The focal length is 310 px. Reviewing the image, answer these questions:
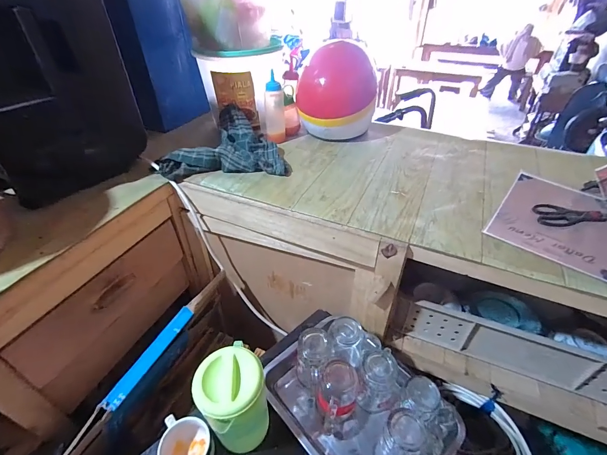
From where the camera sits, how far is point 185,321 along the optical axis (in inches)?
29.08

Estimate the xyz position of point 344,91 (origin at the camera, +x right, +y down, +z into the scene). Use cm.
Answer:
(11.4, -38.3, 88.5)

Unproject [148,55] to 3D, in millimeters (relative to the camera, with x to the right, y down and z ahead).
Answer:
(-495, -549, 1005)

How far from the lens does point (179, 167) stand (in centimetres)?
78.7

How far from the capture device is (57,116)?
66.9 centimetres

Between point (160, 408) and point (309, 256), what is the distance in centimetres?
55.2

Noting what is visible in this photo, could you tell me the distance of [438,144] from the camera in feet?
3.058

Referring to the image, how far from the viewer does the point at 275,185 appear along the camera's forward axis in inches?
29.76

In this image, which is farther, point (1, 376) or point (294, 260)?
point (294, 260)

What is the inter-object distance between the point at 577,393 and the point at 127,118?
121.8cm

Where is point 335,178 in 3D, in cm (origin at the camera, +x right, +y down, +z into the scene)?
(7.9, -12.0, 77.4)

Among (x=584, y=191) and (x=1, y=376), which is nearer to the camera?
(x=1, y=376)

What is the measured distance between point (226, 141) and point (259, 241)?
10.94 inches

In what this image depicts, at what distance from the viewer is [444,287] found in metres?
0.833

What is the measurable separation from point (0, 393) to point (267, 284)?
56.2 centimetres

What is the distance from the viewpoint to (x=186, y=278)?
3.134ft

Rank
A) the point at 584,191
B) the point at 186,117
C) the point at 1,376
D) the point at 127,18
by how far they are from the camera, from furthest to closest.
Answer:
the point at 186,117, the point at 127,18, the point at 584,191, the point at 1,376

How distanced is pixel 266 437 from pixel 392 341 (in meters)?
0.373

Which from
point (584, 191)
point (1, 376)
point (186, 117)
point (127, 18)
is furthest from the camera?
point (186, 117)

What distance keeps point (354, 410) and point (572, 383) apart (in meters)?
0.497

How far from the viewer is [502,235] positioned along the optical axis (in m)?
0.606

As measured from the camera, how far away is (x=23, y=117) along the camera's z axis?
626 millimetres

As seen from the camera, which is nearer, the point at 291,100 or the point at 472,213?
the point at 472,213
